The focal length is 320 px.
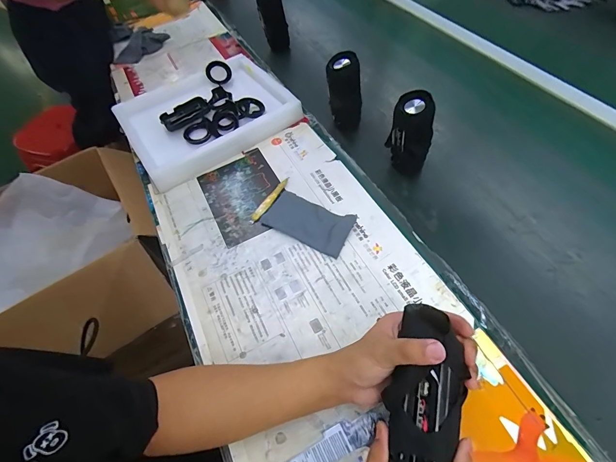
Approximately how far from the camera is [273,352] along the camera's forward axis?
0.462 meters

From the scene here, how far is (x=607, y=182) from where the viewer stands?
0.590 m

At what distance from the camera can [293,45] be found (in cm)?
97.2

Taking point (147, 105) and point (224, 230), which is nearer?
point (224, 230)

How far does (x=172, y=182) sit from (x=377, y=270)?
44.6cm

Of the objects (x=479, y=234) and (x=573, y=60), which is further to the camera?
(x=573, y=60)

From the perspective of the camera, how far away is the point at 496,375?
41.8cm

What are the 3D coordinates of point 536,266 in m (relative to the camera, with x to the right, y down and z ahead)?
(0.362, 0.056, 0.511)

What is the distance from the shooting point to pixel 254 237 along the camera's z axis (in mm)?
576

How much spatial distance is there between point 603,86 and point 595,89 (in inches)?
0.75

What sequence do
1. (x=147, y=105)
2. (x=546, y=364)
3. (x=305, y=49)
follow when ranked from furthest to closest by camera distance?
(x=305, y=49), (x=147, y=105), (x=546, y=364)

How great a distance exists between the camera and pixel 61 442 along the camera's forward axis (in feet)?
0.842

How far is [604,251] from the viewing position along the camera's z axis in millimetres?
518

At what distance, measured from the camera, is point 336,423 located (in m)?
0.405

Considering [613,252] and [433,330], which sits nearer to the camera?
[433,330]

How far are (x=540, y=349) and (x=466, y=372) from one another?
193 millimetres

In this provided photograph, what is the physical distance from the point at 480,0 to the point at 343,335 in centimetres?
120.2

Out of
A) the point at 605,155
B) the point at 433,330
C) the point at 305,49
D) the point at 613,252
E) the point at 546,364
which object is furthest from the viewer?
the point at 305,49

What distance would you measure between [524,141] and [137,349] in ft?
3.003

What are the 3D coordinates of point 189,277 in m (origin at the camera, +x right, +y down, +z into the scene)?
(-0.199, 0.077, 0.541)

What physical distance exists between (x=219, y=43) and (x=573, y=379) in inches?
45.49

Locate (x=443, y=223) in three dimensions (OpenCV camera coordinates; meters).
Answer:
(0.238, -0.014, 0.568)

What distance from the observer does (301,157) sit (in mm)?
676
